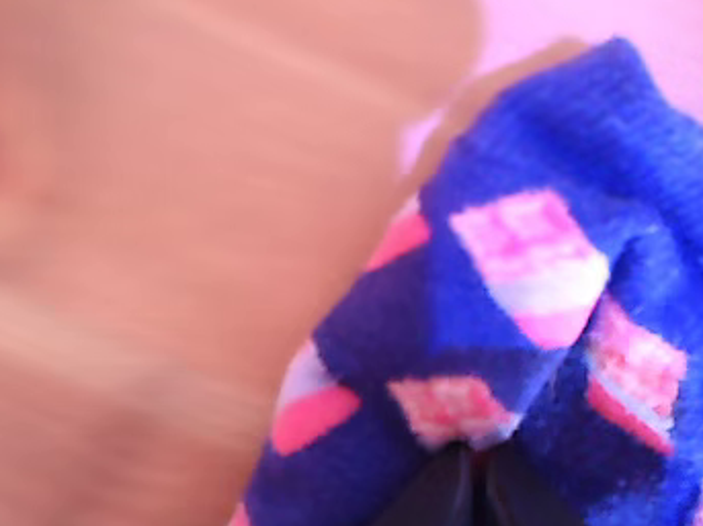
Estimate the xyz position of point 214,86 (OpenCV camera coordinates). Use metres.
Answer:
(-0.018, -0.024, 0.129)

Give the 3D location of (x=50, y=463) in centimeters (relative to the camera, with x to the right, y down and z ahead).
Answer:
(-4.0, 2.7, 13.1)

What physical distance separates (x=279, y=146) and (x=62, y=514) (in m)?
0.06

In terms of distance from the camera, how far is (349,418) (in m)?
0.11

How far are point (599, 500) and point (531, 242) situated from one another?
0.03m

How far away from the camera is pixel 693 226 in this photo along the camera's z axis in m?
0.11

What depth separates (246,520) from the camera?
0.382 feet

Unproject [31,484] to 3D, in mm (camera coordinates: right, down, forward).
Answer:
(-43, 30, 131)

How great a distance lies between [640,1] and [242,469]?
8.6cm

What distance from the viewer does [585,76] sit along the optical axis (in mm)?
118

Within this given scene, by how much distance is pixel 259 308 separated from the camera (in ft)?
0.43

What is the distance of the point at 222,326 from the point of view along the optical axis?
0.13 meters

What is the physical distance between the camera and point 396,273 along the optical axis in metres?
0.12

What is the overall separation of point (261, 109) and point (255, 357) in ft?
0.11

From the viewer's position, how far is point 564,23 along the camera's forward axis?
0.13 metres

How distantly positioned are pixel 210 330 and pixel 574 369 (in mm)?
50

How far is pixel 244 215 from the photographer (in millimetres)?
129
